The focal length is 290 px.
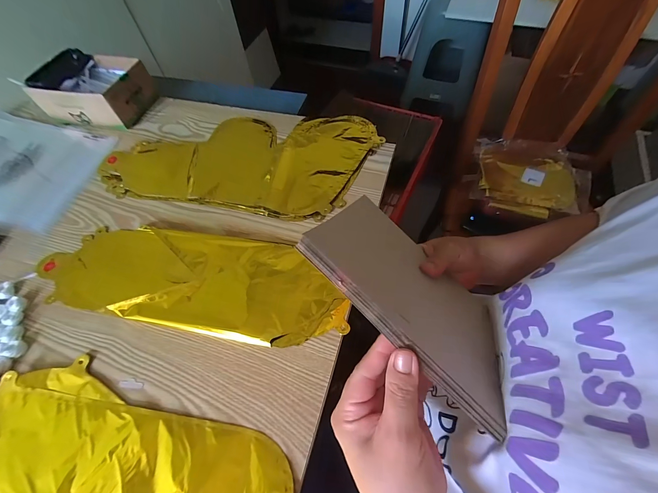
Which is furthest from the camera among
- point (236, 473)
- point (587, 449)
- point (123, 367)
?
point (123, 367)

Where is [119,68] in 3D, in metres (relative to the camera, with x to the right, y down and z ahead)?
(-0.433, -0.368, 0.594)

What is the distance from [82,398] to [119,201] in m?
0.29

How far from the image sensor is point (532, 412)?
18.0cm

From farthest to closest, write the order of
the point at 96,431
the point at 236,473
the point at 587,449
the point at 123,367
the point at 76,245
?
the point at 76,245 → the point at 123,367 → the point at 96,431 → the point at 236,473 → the point at 587,449

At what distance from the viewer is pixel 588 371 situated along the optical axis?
176mm

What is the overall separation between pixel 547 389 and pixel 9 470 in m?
0.48

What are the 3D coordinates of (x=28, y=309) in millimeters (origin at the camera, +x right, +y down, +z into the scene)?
(-394, 82, 377)

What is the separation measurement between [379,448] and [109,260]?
42.3 centimetres

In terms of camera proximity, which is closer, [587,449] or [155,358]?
[587,449]

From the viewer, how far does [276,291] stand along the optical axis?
36.0cm

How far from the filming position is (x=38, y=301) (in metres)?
0.38

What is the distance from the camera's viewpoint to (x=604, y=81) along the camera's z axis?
71.9 cm

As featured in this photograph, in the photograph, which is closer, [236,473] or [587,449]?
[587,449]

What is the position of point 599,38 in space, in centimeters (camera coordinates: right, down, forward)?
(63.7, -49.1, 67.7)

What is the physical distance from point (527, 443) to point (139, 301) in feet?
1.31

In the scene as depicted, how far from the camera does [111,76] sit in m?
0.59

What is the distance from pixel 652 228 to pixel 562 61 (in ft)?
2.56

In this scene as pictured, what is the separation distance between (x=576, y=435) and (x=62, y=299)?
0.53m

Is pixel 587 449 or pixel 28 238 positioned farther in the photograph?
pixel 28 238

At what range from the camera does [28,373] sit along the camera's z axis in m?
0.33

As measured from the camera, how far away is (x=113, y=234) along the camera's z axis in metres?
0.43

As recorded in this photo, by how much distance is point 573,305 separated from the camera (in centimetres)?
19.9
